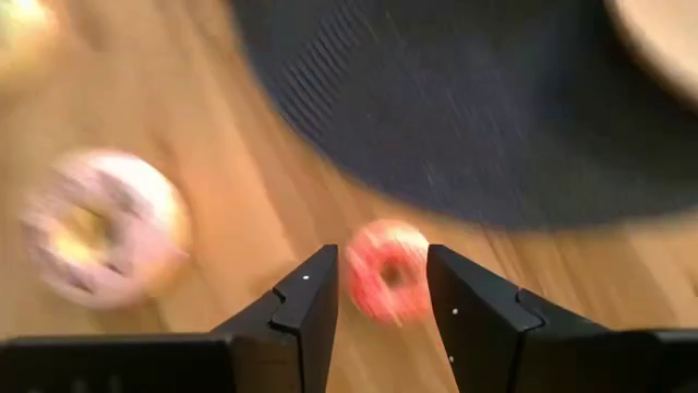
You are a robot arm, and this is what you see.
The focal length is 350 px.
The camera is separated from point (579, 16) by 18.9cm.
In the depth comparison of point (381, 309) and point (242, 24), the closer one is point (381, 309).
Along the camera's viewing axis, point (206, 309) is 20.2cm out.
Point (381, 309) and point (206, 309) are 10.1cm apart.
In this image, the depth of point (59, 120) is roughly 22.7cm.
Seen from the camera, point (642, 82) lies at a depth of 18.1cm.
